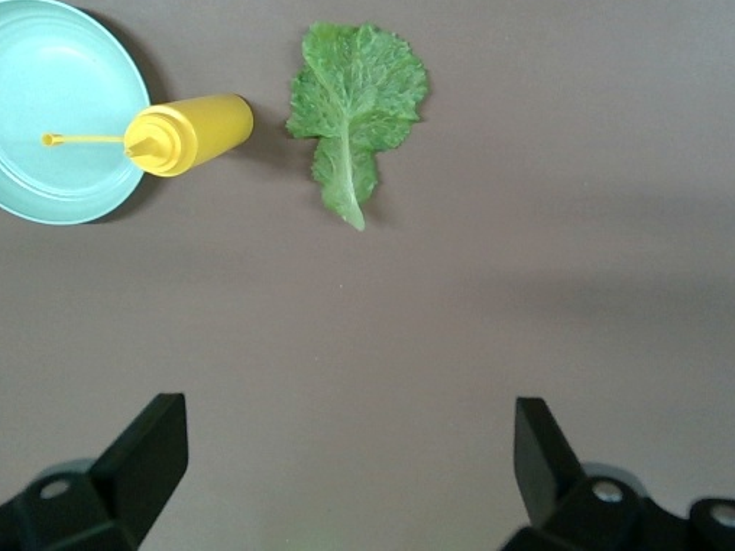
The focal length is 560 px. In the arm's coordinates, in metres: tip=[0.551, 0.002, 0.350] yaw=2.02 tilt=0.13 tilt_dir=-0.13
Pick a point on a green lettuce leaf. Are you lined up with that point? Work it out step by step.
Green lettuce leaf: pixel (362, 81)
Spot straight below the gripper: (405, 184)
Gap right in the image ≈ -0.035 m
Gap up in the image ≈ 0.091 m
Image right, in the arm's axes = (cos(yaw), sin(yaw)) = (cos(2.02), sin(2.02)) = (-0.434, 0.901)
Image up, in the arm's axes = (-sin(yaw), cos(yaw)) = (-0.901, -0.434)
Move = gap right · image right + gap up · image up = -0.035 · (-0.434, 0.901) + 0.091 · (-0.901, -0.434) = (-0.067, -0.071) m
Target = tip + move = (0.551, 0.002) + (-0.067, -0.071) = (0.484, -0.069) m
Distance to move = √((-0.067)² + (-0.071)²) = 0.098 m
Lined up (within 0.02 m)? 0.098 ≥ 0.02, so no
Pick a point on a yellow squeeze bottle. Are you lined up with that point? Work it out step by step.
Yellow squeeze bottle: pixel (172, 138)
Spot straight below the gripper: (405, 184)
Gap right in the image ≈ -0.143 m
Gap up in the image ≈ 0.058 m
Image right, in the arm's axes = (cos(yaw), sin(yaw)) = (cos(2.02), sin(2.02)) = (-0.434, 0.901)
Image up, in the arm's axes = (-sin(yaw), cos(yaw)) = (-0.901, -0.434)
Move = gap right · image right + gap up · image up = -0.143 · (-0.434, 0.901) + 0.058 · (-0.901, -0.434) = (0.010, -0.154) m
Target = tip + move = (0.551, 0.002) + (0.010, -0.154) = (0.561, -0.152) m
Distance to move = √(0.010² + (-0.154)²) = 0.154 m
Lined up (within 0.02 m)? 0.154 ≥ 0.02, so no
